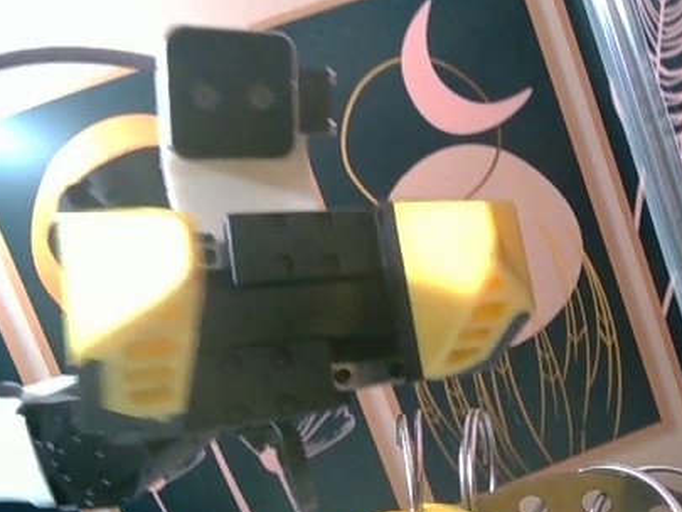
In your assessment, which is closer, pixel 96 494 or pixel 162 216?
pixel 162 216

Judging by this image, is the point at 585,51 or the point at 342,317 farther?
the point at 585,51

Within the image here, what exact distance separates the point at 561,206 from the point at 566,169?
0.045 metres

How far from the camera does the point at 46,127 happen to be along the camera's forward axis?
0.770 meters

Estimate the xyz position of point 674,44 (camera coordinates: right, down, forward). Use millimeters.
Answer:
(363, -230, 705)

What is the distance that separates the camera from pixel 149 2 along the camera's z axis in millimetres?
772

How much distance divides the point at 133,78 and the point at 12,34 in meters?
0.132

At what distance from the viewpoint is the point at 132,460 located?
0.298 m

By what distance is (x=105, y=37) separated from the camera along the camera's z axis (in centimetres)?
77.1

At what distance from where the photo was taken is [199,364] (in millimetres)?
200

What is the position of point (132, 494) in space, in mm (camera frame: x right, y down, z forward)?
(-98, 113, 317)

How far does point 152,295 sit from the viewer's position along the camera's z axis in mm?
132

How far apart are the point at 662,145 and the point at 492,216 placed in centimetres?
71.2

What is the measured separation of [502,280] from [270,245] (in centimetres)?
8.2

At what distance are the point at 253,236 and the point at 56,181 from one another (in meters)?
0.630

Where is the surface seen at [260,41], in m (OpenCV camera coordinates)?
(-0.026, -0.070, 0.225)

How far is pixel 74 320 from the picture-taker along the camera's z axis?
5.50 inches

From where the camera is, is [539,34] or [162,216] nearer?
[162,216]

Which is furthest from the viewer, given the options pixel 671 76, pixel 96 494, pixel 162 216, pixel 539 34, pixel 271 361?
pixel 539 34

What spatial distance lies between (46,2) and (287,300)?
68.9 centimetres

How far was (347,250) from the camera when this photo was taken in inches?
8.86

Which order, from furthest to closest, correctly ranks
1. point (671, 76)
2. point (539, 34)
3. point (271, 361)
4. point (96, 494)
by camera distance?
point (539, 34) → point (671, 76) → point (96, 494) → point (271, 361)

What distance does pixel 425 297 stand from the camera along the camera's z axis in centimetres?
19.4
